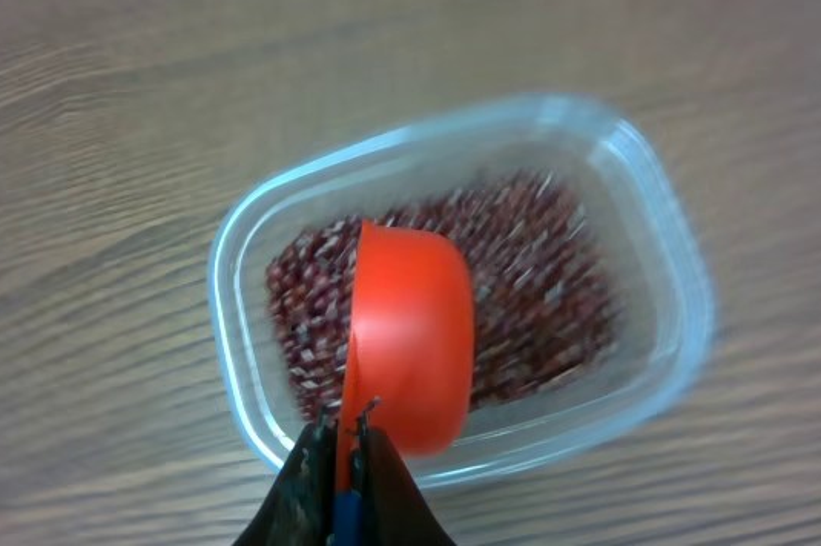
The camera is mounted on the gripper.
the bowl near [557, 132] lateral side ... right
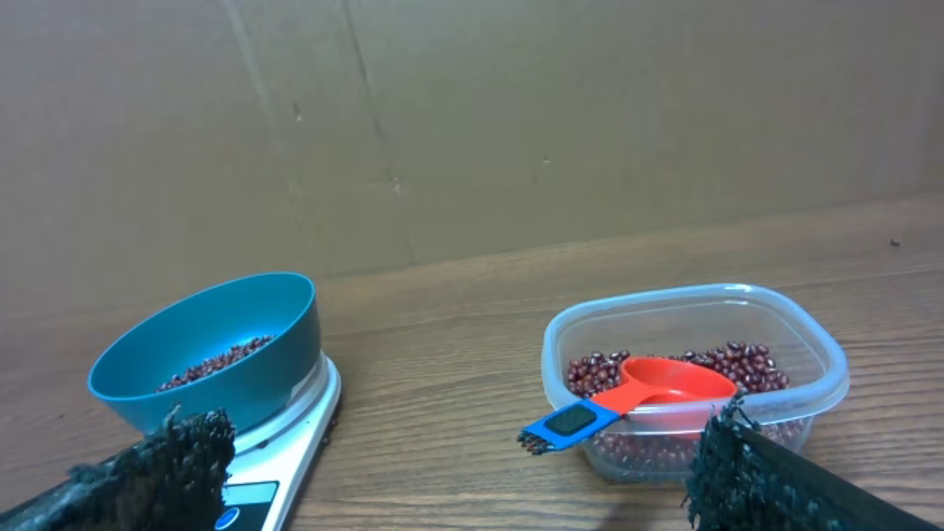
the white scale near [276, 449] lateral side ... left
